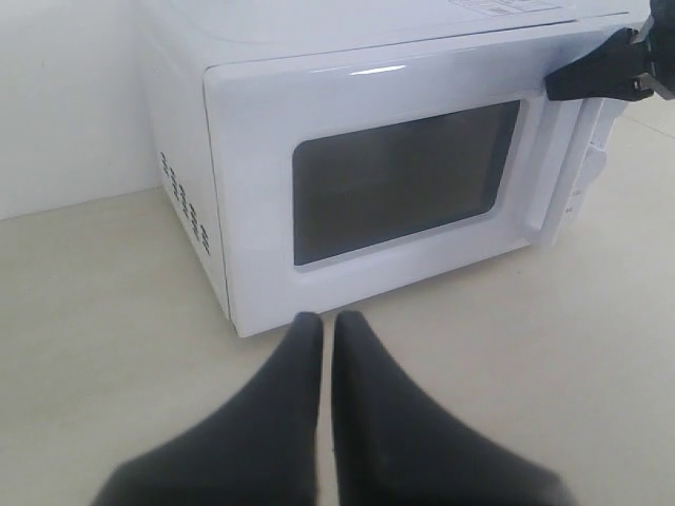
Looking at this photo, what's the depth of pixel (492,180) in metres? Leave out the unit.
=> 0.48
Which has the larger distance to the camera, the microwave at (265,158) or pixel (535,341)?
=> pixel (535,341)
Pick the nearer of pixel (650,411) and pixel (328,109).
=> pixel (328,109)
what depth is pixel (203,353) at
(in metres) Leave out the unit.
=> 0.45
